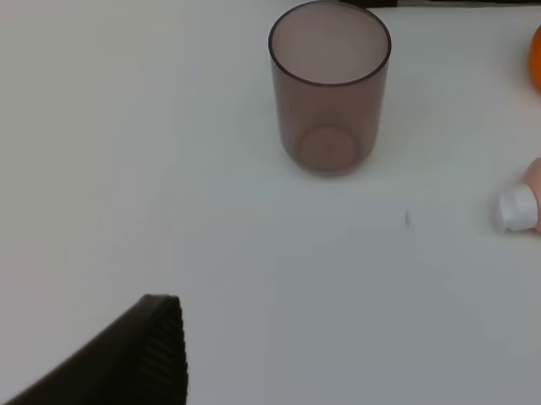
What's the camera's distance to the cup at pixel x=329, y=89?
roughly 36.0 cm
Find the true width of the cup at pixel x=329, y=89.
roughly 6.6 cm
